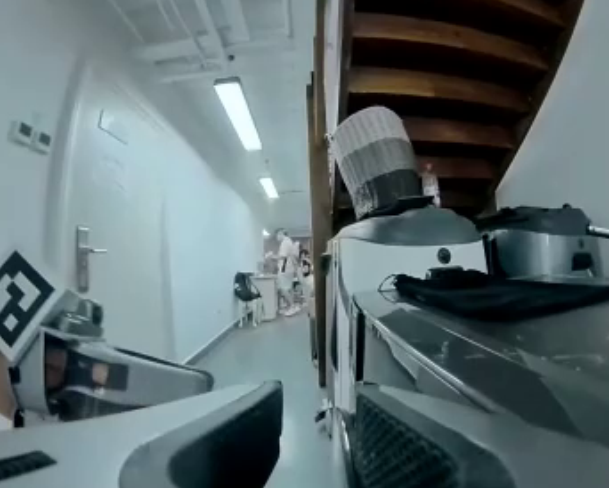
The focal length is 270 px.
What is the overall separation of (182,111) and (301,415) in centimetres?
270.8

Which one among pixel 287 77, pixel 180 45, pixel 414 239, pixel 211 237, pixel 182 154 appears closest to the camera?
pixel 414 239

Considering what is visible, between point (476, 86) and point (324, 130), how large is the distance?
41.12 inches

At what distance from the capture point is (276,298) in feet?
13.66

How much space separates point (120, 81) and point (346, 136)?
1511 millimetres

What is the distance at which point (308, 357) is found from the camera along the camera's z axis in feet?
8.21

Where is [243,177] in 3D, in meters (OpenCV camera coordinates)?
(-0.912, -0.987, 3.917)

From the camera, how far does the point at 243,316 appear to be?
13.185 feet

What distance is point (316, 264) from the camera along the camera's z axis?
1.90 metres

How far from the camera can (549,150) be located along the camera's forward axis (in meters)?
1.22

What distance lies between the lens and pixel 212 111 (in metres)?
2.64

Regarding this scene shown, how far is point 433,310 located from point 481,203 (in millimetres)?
2030

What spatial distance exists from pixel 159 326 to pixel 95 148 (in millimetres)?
1328

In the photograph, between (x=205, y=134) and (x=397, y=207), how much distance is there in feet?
8.97

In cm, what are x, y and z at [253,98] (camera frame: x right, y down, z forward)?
(-50.6, -142.0, 246.3)

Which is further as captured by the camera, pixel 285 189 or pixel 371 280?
pixel 285 189

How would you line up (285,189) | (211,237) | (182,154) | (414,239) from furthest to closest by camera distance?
(285,189) → (211,237) → (182,154) → (414,239)

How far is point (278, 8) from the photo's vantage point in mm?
1447

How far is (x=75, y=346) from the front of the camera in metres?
0.15

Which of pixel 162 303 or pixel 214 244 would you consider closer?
pixel 162 303

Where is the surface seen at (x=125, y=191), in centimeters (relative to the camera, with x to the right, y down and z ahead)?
(-116.1, -34.3, 157.9)

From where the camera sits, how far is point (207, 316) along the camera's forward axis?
285.4cm

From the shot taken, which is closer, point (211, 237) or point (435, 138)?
point (435, 138)
